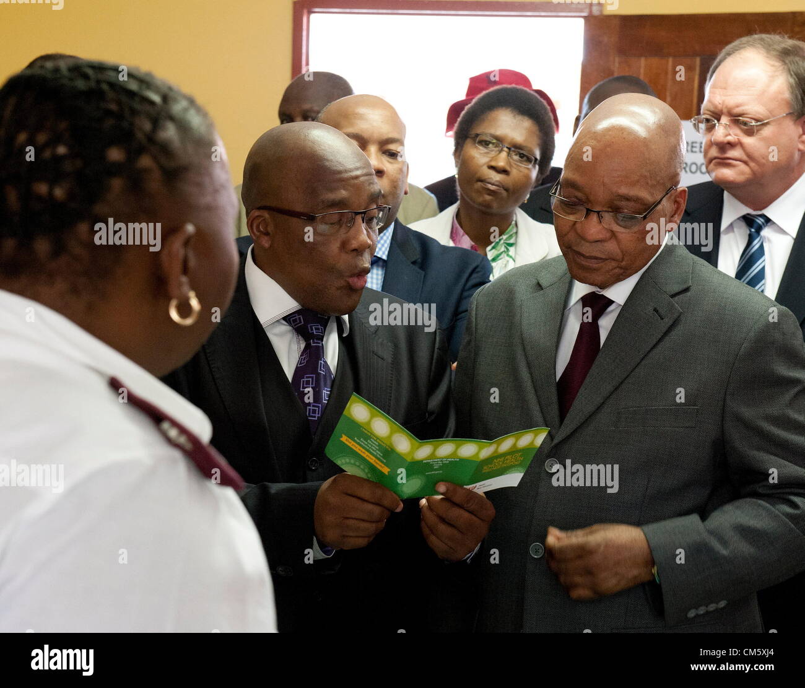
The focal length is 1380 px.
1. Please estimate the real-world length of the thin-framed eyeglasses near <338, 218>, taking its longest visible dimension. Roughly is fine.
0.2 metres
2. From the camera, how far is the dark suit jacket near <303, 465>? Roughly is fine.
1.9 metres
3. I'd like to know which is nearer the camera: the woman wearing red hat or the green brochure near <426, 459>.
The green brochure
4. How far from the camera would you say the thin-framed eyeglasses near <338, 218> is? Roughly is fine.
1.9 metres
